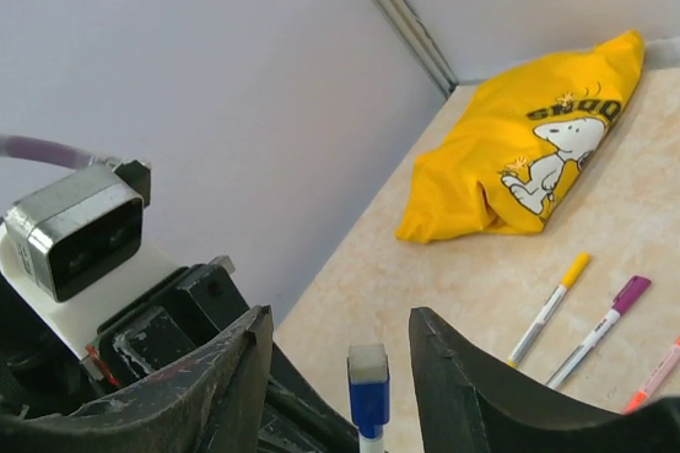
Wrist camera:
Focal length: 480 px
- If the items were listed from top to bottom as they appear in the image, would the yellow-capped pen seen at (582, 259) come before the orange-red pen seen at (662, 372)?
- Yes
- If a loop walks image rows from top to bottom, which of the yellow-capped pen seen at (582, 259) or the orange-red pen seen at (662, 372) does it hit first?
- The yellow-capped pen
